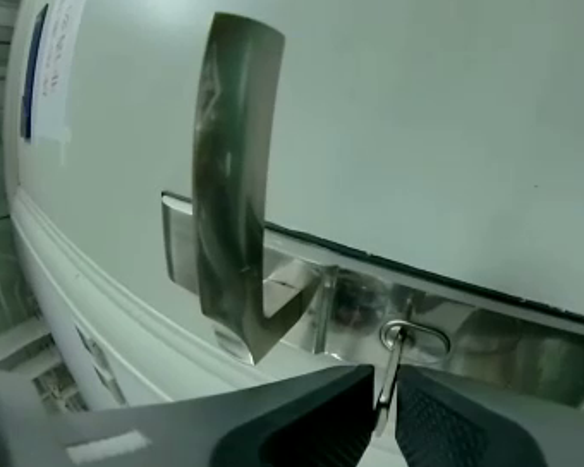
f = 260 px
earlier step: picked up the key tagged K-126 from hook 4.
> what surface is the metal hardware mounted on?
a pale, whitish door
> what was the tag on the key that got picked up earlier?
the key was tagged K-126.
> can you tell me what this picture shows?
a close-up of a pale door with a shiny metal handle and a keyhole plate, with dark gripper fingers holding a key at the lock.
> The lock plate at x=521, y=349 — depth? Give it in millimetres. Answer in a sentence.
The distance between the camera and the lock plate at x=521, y=349 comes out to 96 mm.
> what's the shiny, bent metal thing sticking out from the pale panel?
it's a lever-style door handle.
